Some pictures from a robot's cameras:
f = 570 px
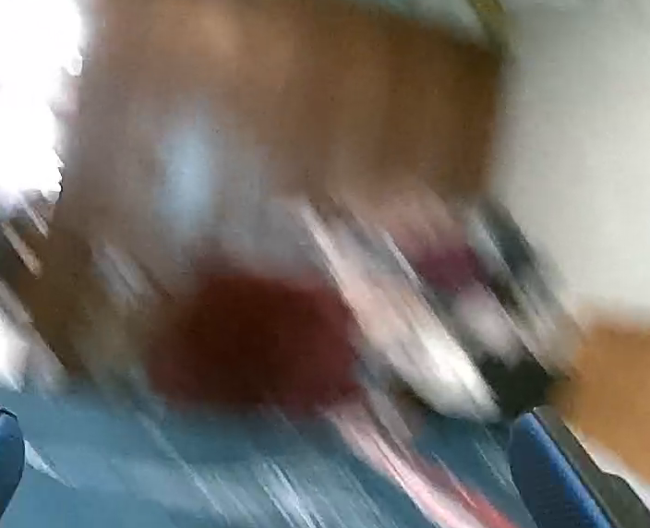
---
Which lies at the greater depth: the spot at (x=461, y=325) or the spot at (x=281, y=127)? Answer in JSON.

{"estimate": "spot at (x=281, y=127)"}

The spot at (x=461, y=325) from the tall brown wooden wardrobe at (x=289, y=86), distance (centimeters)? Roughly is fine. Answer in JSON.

{"estimate_cm": 118}

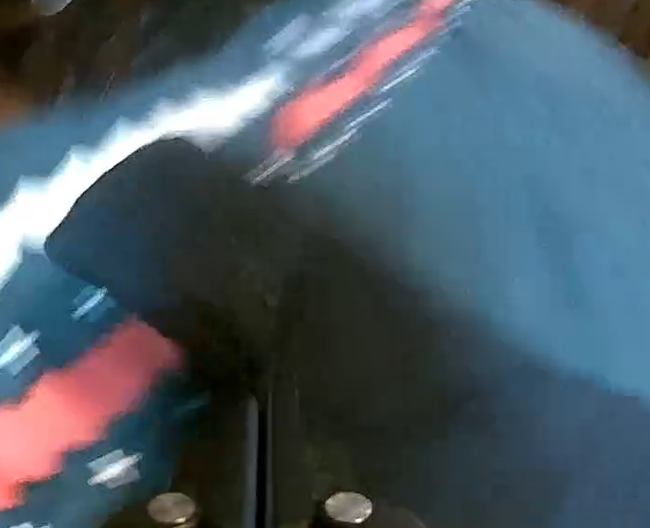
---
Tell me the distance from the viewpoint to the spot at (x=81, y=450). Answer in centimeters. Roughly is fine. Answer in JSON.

{"estimate_cm": 13}

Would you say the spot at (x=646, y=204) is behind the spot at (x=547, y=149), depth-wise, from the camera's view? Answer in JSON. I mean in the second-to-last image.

{"estimate": false}

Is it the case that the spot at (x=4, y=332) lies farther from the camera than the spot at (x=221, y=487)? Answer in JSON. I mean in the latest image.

{"estimate": true}

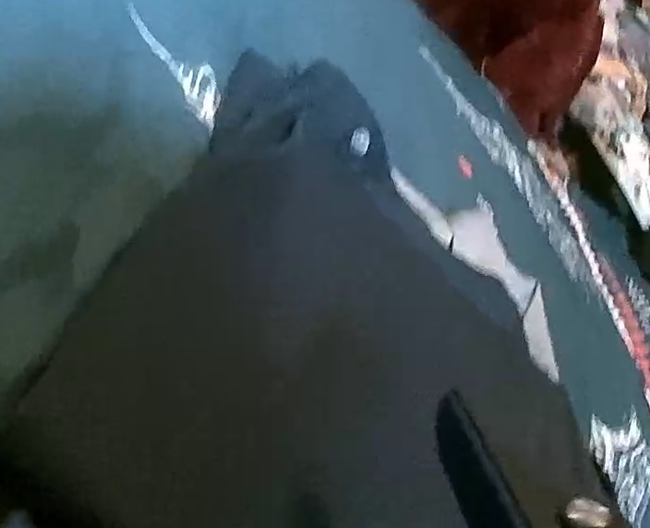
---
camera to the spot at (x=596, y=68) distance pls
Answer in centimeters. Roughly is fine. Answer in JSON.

{"estimate_cm": 153}

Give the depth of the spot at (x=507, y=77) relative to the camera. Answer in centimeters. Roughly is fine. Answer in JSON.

{"estimate_cm": 139}

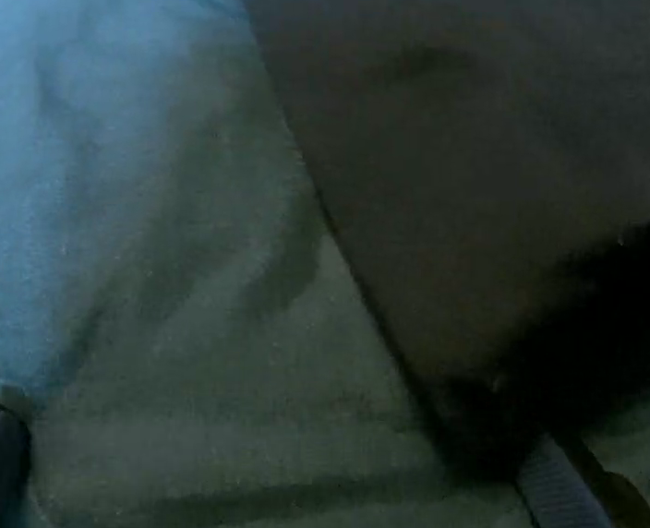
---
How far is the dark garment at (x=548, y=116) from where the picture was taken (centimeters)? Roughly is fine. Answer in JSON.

{"estimate_cm": 9}

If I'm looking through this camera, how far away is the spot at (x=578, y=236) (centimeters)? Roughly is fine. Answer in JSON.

{"estimate_cm": 8}

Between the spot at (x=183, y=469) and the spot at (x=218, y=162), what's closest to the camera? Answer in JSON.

{"estimate": "spot at (x=183, y=469)"}

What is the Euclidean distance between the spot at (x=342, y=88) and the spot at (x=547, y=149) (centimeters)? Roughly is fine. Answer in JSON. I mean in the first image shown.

{"estimate_cm": 87}

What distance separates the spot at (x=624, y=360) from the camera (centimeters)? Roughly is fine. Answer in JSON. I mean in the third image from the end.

{"estimate_cm": 23}

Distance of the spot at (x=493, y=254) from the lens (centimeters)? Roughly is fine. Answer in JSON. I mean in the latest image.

{"estimate_cm": 8}

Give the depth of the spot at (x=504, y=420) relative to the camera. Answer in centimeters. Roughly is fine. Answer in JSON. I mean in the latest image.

{"estimate_cm": 9}

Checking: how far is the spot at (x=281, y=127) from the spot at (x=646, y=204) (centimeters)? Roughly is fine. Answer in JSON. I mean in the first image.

{"estimate_cm": 142}

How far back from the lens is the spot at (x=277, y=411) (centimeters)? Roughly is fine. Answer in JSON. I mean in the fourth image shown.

{"estimate_cm": 9}

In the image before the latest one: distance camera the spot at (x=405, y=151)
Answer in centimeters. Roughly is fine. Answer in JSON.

{"estimate_cm": 36}

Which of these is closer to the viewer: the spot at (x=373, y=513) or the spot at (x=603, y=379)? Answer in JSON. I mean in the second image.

{"estimate": "spot at (x=373, y=513)"}

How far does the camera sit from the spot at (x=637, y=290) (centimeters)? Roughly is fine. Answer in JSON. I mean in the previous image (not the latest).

{"estimate_cm": 125}

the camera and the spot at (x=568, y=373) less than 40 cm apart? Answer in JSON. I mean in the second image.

{"estimate": true}

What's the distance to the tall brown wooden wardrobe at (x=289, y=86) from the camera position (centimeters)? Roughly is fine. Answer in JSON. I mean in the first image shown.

{"estimate_cm": 225}

